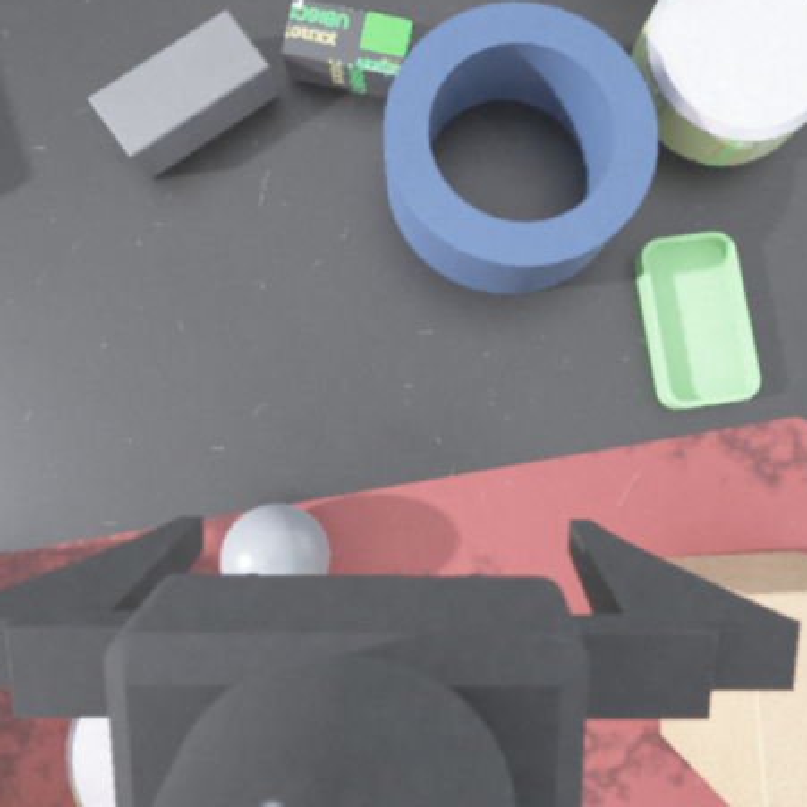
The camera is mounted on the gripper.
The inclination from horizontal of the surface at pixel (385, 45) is 0 deg.
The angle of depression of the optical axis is 85 deg.
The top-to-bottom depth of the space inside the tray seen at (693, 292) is 0.8 cm.
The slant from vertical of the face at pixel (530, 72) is 0 deg.
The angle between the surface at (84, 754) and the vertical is 90 deg.
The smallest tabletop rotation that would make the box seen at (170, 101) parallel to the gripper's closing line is 37 deg.
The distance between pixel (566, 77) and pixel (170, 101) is 16.9 cm.
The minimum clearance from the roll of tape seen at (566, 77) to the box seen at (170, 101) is 5.6 cm.
